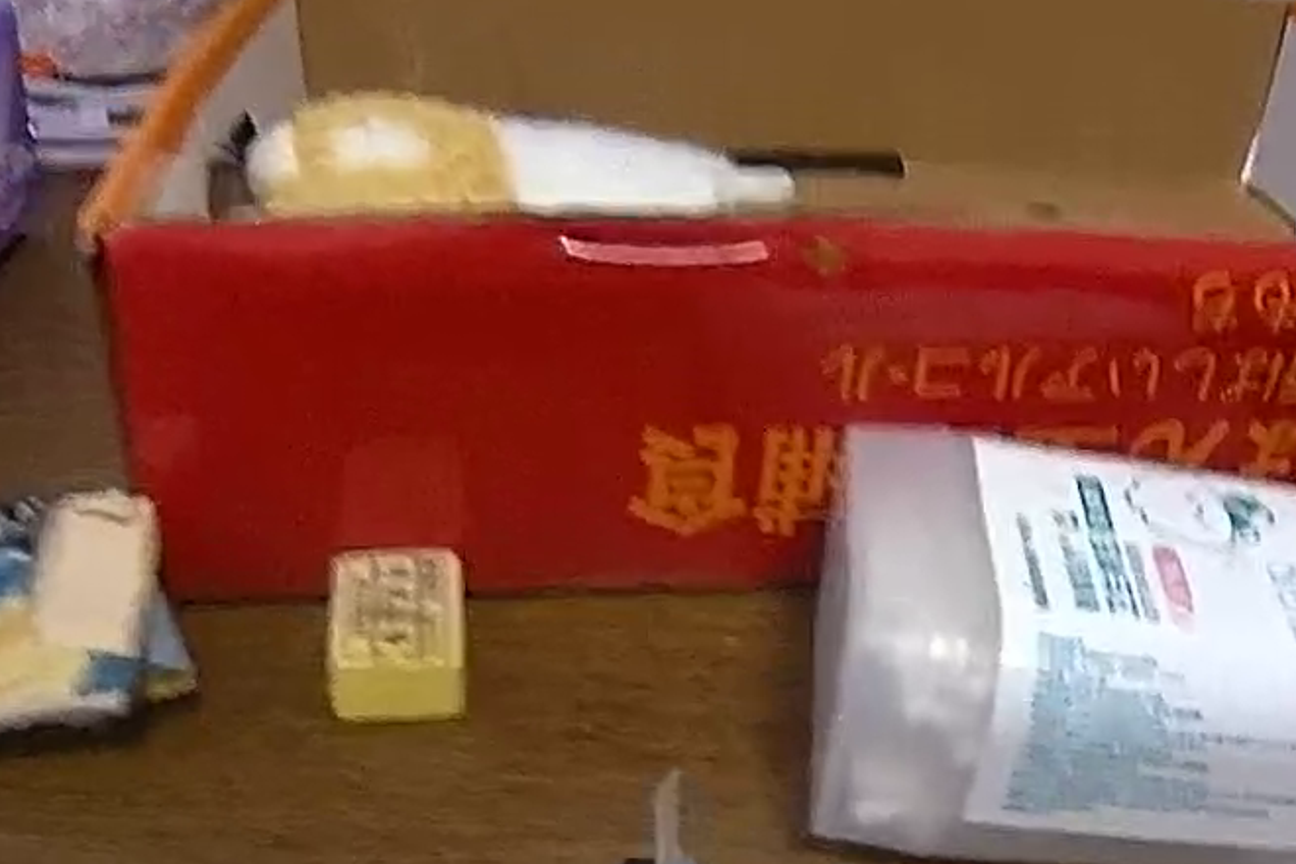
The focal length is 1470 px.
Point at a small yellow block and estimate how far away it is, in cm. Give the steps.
Position in the image: (397, 637)
Edges: (328, 636), (462, 636)
Size in the image = 462 - 328 = 134 px
True size: about 2.2 cm
Distance = focal length * true size / size in the image = 1470 * 2.2 / 134 = 24.1 cm
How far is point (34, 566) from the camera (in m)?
0.22
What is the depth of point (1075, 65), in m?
0.45
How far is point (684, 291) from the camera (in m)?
0.23
